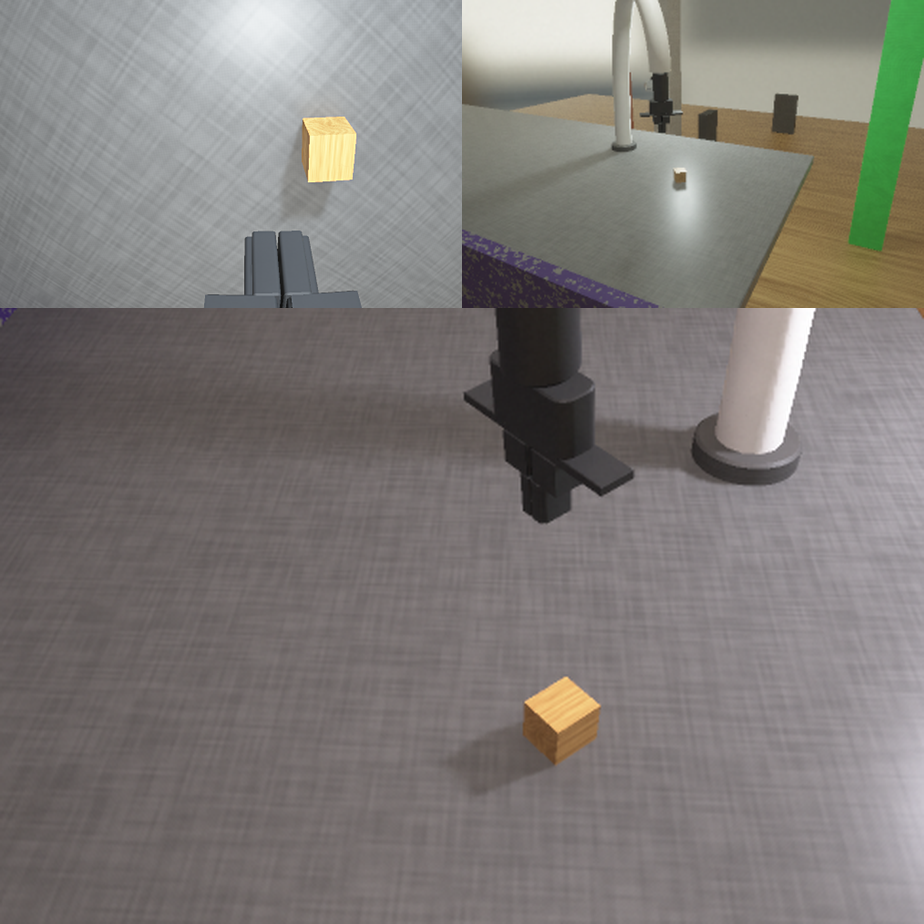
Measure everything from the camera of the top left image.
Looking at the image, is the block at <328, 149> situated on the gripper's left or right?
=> Right
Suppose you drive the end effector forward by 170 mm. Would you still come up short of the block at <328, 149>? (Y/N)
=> N
